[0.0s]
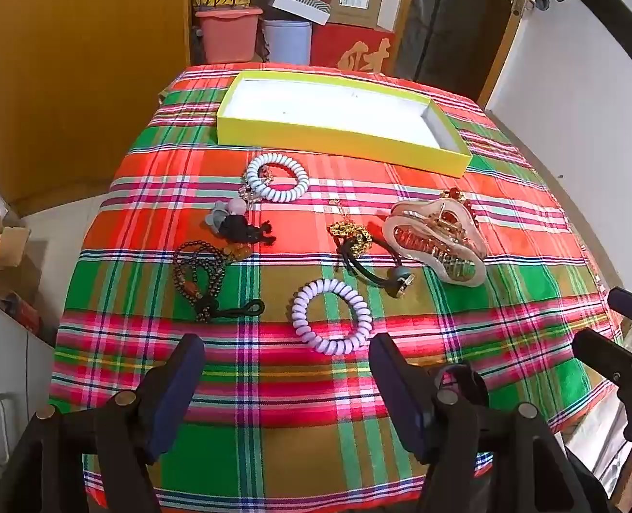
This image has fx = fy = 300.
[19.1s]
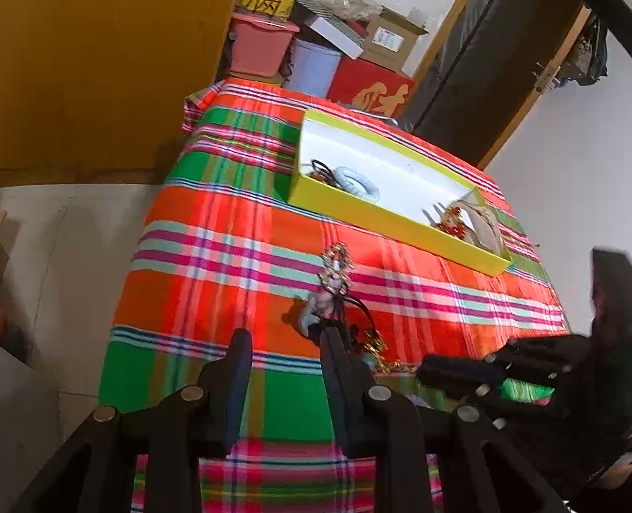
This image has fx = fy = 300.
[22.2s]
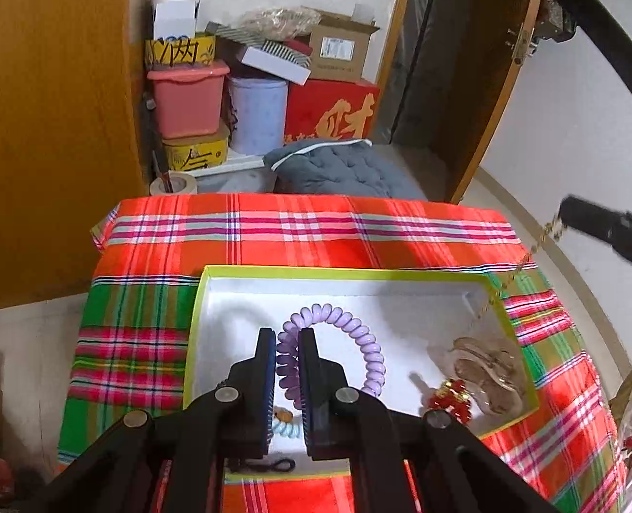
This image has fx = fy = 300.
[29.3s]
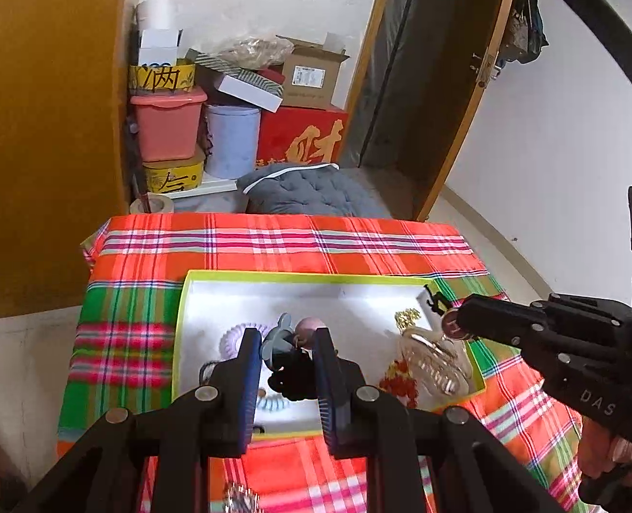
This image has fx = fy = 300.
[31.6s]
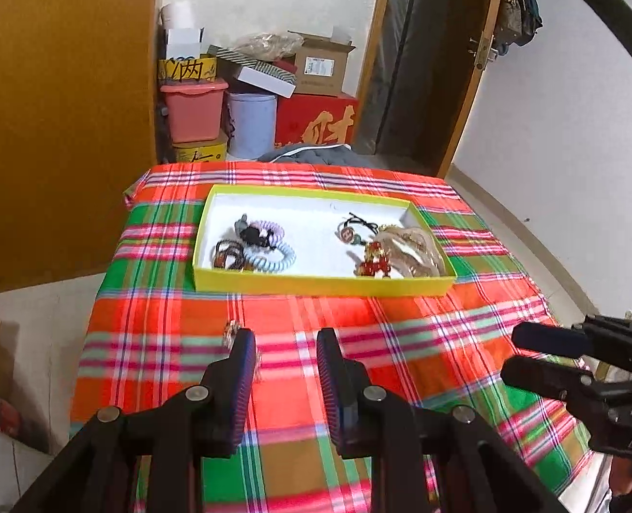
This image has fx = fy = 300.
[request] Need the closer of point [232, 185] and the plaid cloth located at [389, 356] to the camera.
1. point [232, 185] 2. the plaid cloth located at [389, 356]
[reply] 2
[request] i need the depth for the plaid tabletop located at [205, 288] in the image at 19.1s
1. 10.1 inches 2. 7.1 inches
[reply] 2
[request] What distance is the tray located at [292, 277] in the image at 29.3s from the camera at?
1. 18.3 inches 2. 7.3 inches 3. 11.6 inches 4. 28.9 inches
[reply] 3
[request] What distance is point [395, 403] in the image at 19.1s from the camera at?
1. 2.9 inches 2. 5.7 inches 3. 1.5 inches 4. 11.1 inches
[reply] 1
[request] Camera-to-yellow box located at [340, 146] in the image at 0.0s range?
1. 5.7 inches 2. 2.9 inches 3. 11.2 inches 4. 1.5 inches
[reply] 3
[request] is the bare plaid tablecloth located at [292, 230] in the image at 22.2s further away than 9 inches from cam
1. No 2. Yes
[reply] 2
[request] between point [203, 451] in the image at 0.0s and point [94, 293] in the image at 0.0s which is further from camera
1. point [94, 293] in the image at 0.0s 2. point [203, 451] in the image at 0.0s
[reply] 1
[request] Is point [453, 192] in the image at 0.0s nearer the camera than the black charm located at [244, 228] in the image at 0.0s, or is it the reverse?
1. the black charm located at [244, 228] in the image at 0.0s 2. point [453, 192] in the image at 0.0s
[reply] 1
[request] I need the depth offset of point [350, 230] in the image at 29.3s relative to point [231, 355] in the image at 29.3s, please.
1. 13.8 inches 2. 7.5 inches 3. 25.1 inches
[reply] 2
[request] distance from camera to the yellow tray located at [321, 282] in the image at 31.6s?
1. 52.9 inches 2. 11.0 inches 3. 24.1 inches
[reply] 2
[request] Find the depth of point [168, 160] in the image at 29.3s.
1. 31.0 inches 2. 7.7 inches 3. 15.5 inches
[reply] 1
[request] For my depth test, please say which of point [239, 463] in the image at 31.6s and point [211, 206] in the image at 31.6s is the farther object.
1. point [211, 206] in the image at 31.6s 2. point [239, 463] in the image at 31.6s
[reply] 1
